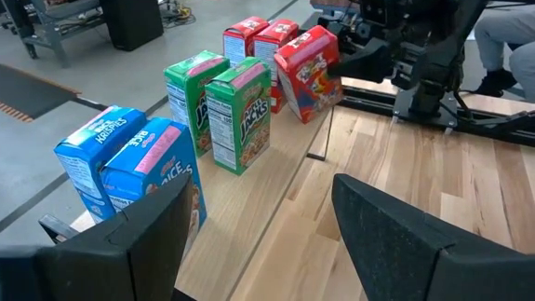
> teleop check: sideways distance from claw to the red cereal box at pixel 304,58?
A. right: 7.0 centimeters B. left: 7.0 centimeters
A. right: 7.0 centimeters
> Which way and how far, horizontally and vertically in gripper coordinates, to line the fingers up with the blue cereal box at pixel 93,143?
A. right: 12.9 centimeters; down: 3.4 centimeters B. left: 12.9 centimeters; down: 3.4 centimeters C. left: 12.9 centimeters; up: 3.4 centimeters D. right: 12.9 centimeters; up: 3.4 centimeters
B. left: 12.9 centimeters; down: 3.4 centimeters
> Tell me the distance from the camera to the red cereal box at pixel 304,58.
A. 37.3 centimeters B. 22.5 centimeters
A. 37.3 centimeters
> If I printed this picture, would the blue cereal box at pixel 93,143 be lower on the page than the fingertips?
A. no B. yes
A. no
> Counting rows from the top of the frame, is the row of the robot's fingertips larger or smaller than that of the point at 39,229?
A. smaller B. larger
A. smaller
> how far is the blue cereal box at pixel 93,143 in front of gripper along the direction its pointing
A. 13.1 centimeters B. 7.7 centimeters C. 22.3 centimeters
A. 13.1 centimeters
